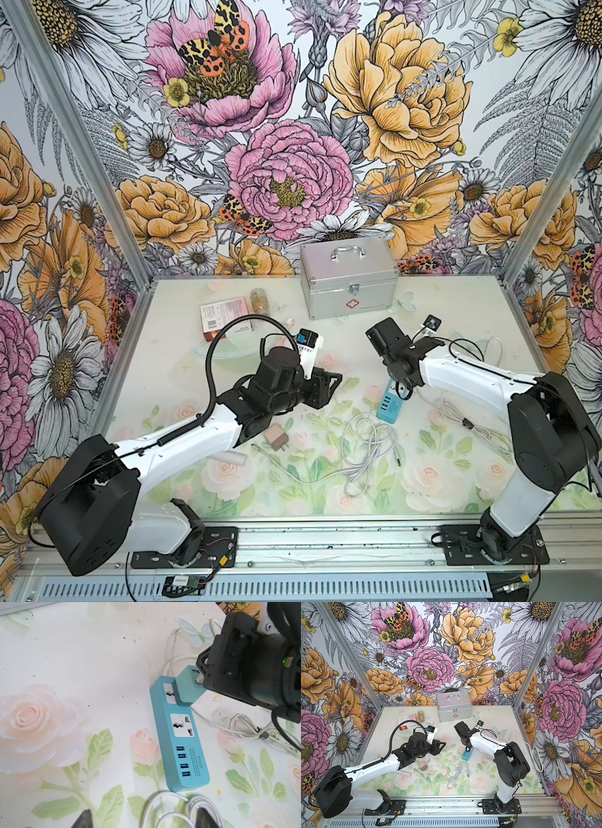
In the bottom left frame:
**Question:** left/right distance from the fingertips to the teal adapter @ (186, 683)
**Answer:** 5.7 centimeters right

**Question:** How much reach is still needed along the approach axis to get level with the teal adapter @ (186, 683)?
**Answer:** 21.5 centimeters

